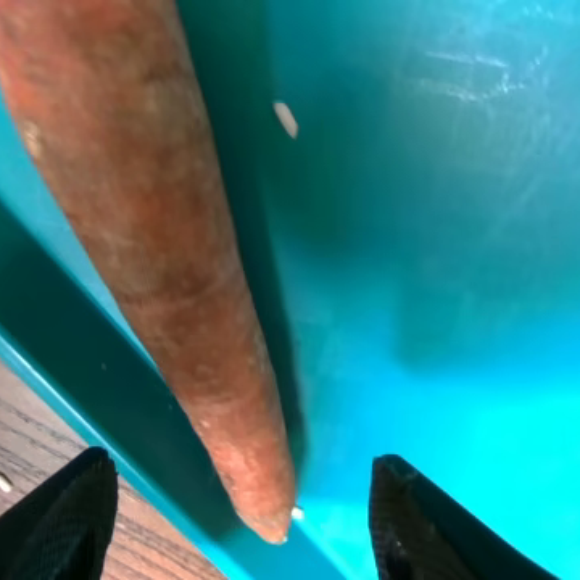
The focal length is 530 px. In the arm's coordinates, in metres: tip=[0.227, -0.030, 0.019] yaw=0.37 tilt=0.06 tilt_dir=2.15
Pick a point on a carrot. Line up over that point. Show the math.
Carrot: at (91, 55)
Where the gripper would land: (241, 441)
Gap right in the picture ≈ -0.018 m
Gap up in the picture ≈ 0.070 m
Picture right, in the arm's axes = (cos(yaw), sin(yaw)) = (cos(0.37), sin(0.37)) = (0.932, 0.362)
Picture up, in the arm's axes = (-sin(yaw), cos(yaw)) = (-0.362, 0.932)
Move = gap right * picture right + gap up * picture up = -0.018 * (0.932, 0.362) + 0.070 * (-0.362, 0.932) = (-0.042, 0.059) m
Target = tip + move = (0.227, -0.030) + (-0.042, 0.059) = (0.185, 0.029) m
Length of the move = sqrt((-0.042)^2 + 0.059^2) = 0.072 m
Lined up to begin with (within 0.02 m)? 0.072 >= 0.02, so no
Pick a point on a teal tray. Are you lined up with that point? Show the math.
Teal tray: at (498, 215)
Where the gripper would land: (241, 441)
Gap right in the picture ≈ 0.048 m
Gap up in the picture ≈ 0.044 m
Picture right, in the arm's axes = (cos(yaw), sin(yaw)) = (cos(0.37), sin(0.37)) = (0.932, 0.362)
Picture up, in the arm's axes = (-sin(yaw), cos(yaw)) = (-0.362, 0.932)
Move = gap right * picture right + gap up * picture up = 0.048 * (0.932, 0.362) + 0.044 * (-0.362, 0.932) = (0.029, 0.058) m
Target = tip + move = (0.227, -0.030) + (0.029, 0.058) = (0.256, 0.028) m
Length of the move = sqrt(0.029^2 + 0.058^2) = 0.065 m
Lined up (within 0.02 m)? 0.065 >= 0.02, so no
